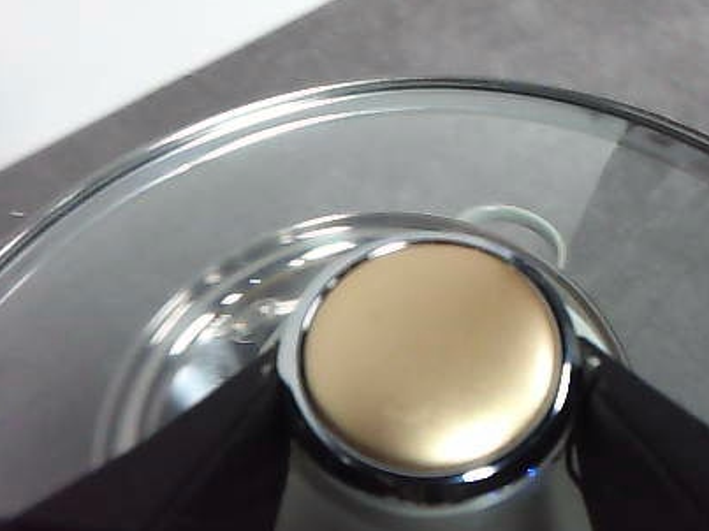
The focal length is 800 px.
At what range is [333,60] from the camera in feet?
2.525

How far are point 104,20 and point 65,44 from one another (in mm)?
37

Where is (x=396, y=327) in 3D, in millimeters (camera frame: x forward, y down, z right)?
(111, 9, 6)

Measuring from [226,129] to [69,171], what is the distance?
0.513 m

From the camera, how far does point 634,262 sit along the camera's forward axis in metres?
0.548

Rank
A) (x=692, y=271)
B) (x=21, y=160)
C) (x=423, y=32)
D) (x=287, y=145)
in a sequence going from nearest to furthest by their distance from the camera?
(x=287, y=145) → (x=692, y=271) → (x=21, y=160) → (x=423, y=32)

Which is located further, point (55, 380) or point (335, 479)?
point (55, 380)

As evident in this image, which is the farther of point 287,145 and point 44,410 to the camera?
point 287,145

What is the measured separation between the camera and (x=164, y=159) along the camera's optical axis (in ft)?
0.691

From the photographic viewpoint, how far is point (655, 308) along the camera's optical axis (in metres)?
0.542

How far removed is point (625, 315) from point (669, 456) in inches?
18.71

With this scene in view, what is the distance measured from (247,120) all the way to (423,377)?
0.128 m

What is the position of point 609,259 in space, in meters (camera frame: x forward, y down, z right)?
(0.541, -0.004, 0.176)

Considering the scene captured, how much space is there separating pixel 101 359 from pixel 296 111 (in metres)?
0.080

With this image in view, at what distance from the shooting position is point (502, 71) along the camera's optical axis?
745 mm

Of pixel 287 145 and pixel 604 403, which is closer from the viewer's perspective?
pixel 604 403

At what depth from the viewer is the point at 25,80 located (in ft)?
2.151

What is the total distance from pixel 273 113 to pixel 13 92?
512mm

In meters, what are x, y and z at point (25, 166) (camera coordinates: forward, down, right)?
(0.692, -0.084, -0.272)

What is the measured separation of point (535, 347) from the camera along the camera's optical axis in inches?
4.21

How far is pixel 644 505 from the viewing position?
0.309ft

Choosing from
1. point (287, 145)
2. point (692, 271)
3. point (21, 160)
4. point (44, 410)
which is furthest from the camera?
point (21, 160)

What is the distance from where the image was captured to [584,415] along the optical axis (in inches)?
4.45
